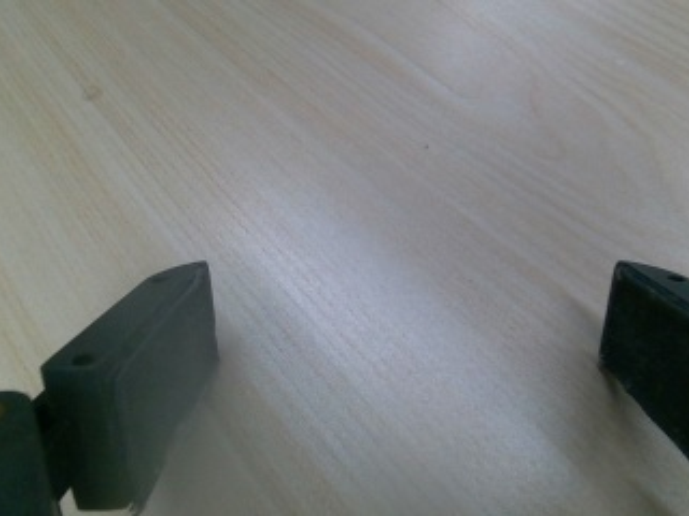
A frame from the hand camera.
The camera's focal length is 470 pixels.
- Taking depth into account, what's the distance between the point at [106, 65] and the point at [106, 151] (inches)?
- Somewhere around 1.4 in.
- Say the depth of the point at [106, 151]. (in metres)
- Depth: 0.133 m.
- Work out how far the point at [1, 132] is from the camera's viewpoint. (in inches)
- About 5.4 in.
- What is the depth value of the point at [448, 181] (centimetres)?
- The depth is 12.3 cm.
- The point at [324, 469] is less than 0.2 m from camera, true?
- Yes
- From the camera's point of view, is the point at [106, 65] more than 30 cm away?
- No
